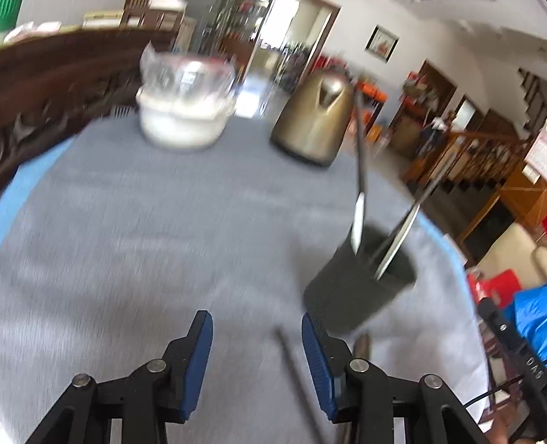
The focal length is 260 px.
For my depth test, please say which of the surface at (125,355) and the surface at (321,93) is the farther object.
the surface at (321,93)
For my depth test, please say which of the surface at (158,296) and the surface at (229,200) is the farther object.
the surface at (229,200)
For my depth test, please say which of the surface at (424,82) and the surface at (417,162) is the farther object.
the surface at (424,82)
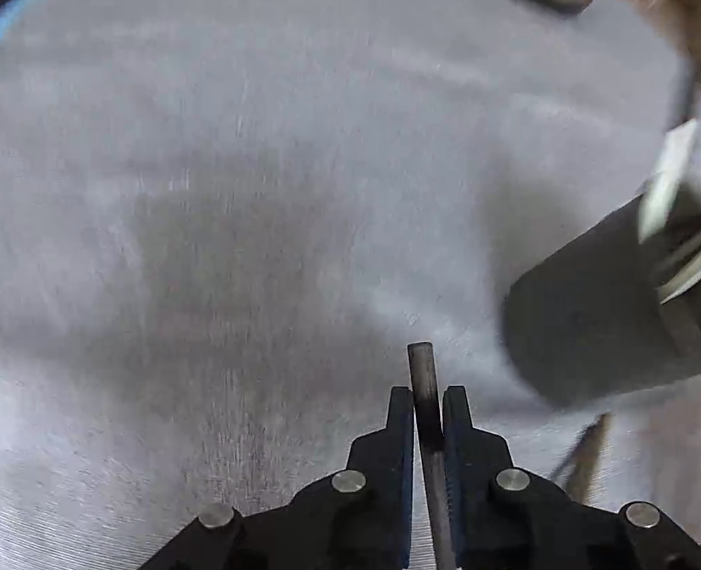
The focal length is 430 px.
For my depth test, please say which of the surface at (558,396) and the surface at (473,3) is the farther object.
the surface at (473,3)
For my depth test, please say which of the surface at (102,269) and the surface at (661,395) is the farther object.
the surface at (661,395)
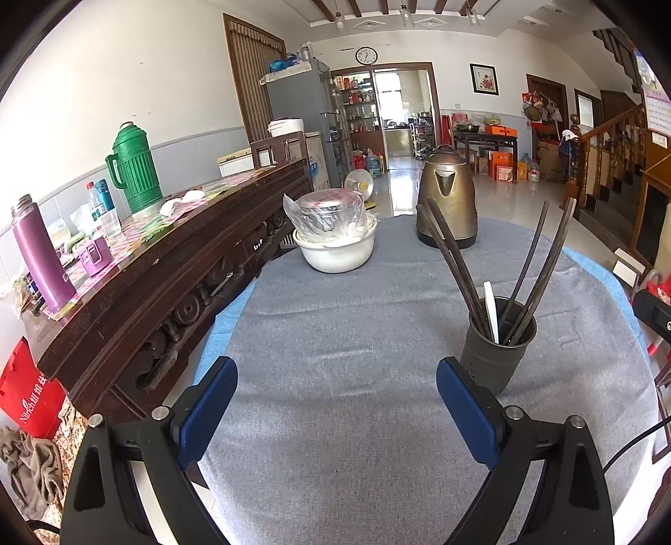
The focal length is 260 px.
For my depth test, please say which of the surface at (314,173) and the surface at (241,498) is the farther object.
the surface at (314,173)
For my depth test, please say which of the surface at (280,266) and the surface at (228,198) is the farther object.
the surface at (280,266)
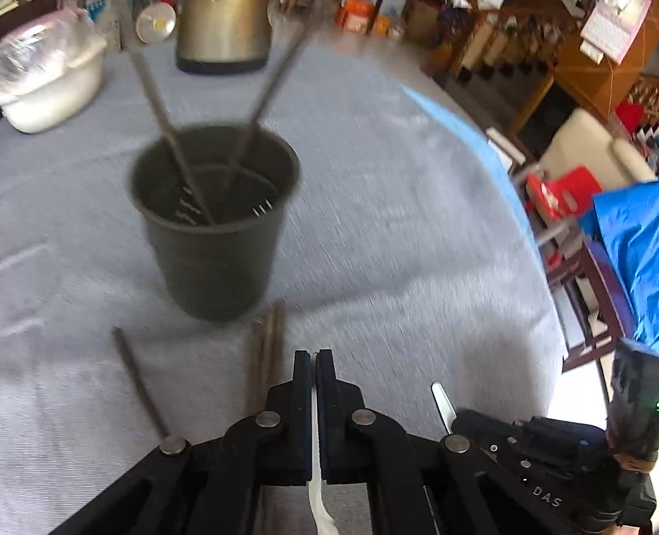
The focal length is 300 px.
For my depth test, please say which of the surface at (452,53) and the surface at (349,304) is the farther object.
the surface at (452,53)
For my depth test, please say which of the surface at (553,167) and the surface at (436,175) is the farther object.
the surface at (553,167)
